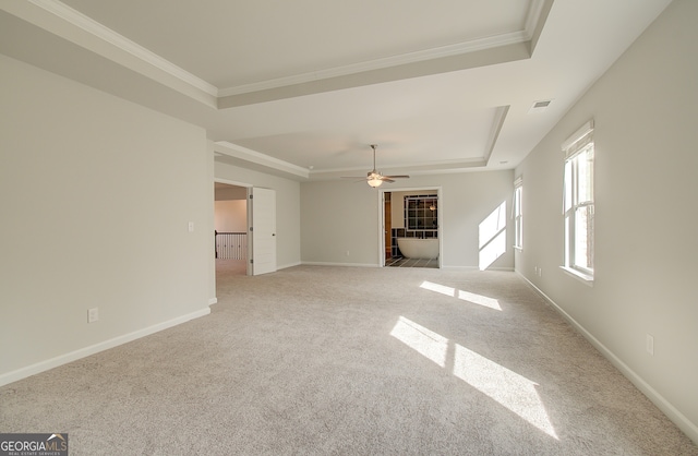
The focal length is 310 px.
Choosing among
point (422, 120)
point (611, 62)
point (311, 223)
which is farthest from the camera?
point (311, 223)

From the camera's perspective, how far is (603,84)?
270 cm

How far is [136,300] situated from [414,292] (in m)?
3.87

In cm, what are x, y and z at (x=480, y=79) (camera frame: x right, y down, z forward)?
(117, -133, 281)

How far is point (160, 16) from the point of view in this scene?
7.39 feet

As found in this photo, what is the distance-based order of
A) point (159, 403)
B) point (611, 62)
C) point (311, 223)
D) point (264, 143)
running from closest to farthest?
point (159, 403), point (611, 62), point (264, 143), point (311, 223)

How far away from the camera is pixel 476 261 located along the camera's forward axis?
7.77 metres

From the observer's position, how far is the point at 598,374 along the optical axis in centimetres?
238

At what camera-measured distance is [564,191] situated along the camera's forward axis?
12.4ft

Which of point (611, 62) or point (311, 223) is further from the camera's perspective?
point (311, 223)

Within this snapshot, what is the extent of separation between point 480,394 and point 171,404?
2033 millimetres

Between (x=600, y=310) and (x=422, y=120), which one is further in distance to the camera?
(x=422, y=120)

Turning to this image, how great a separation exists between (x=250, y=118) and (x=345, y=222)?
5.29m

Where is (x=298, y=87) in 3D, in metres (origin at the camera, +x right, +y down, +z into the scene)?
(-0.51, -1.40, 3.15)

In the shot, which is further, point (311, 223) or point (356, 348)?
point (311, 223)

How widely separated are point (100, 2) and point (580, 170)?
4.54 metres

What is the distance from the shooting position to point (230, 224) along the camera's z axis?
12141 millimetres

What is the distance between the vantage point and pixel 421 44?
8.61ft

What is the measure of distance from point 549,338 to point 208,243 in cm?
430

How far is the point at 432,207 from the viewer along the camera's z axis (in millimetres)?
11172

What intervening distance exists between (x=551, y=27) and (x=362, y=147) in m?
4.00

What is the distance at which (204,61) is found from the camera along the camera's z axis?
287 cm

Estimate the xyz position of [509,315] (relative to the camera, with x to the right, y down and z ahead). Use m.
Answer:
(2.00, 1.09, 3.90)
